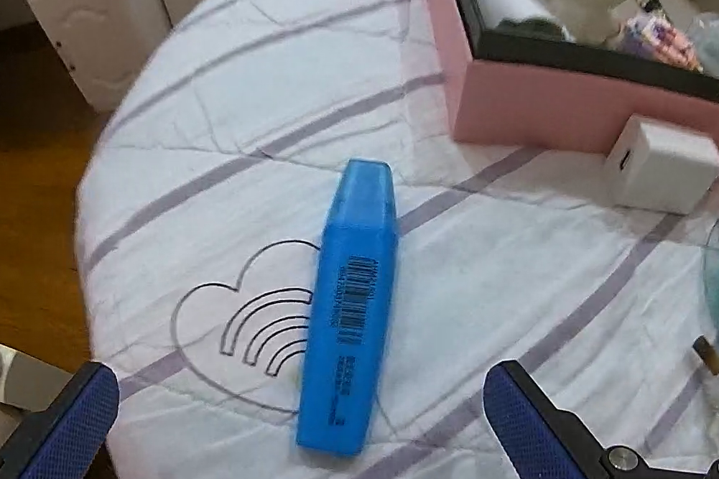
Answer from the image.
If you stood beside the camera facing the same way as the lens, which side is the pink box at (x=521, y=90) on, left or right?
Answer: right
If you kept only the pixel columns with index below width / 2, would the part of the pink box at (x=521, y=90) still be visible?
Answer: no
